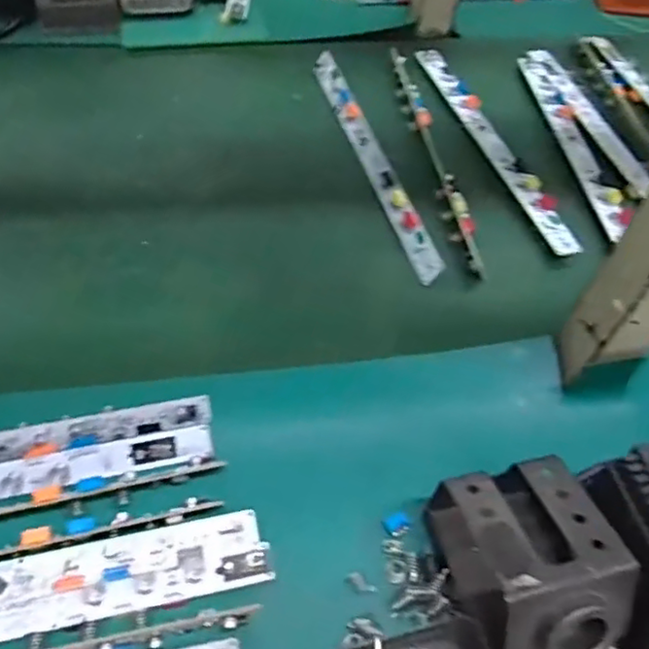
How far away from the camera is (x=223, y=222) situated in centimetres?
49.3

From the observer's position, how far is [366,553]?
355 mm

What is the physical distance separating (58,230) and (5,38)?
0.282 metres

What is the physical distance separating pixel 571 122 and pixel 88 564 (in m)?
0.543

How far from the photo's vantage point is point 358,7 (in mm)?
711

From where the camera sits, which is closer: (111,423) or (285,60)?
(111,423)

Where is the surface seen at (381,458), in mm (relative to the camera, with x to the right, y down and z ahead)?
(35, 81, 387)

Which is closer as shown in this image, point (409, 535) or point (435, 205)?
point (409, 535)

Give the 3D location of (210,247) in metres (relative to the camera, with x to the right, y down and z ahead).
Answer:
(-0.086, -0.058, 0.477)

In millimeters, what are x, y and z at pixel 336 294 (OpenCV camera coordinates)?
(9, -22, 464)

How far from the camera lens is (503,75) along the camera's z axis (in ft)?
2.092

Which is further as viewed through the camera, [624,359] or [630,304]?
[624,359]

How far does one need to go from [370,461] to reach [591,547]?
132mm

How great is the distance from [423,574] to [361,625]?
0.140 feet

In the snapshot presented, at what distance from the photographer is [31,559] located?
1.087 feet

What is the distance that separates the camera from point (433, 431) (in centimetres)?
40.2

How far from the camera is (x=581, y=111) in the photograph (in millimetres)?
610

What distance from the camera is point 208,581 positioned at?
1.100ft

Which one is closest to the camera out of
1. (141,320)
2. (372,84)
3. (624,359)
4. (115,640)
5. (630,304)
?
(115,640)

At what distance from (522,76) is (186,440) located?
49.8 centimetres

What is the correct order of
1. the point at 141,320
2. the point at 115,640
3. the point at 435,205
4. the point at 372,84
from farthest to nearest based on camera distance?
the point at 372,84 > the point at 435,205 > the point at 141,320 > the point at 115,640

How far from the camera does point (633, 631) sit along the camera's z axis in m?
0.319

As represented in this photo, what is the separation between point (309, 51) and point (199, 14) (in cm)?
12.2
